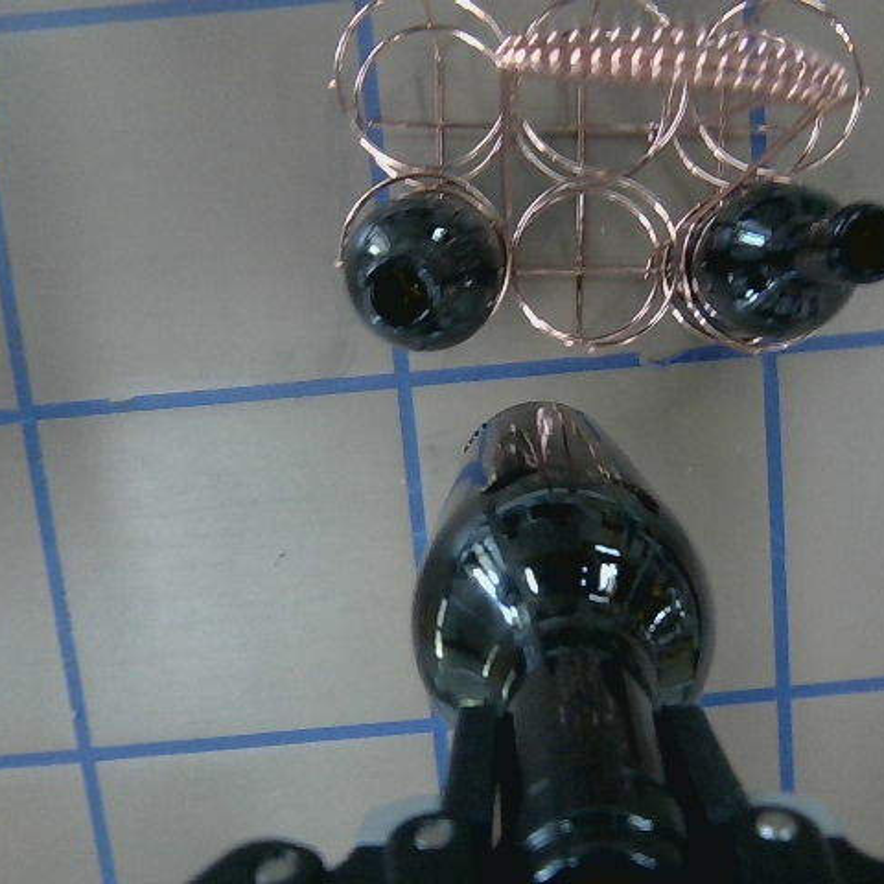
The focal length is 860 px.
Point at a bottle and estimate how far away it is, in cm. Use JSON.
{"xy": [779, 256], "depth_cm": 36.4}
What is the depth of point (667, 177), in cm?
53.4
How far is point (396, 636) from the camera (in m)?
0.58
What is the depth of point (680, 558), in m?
0.20
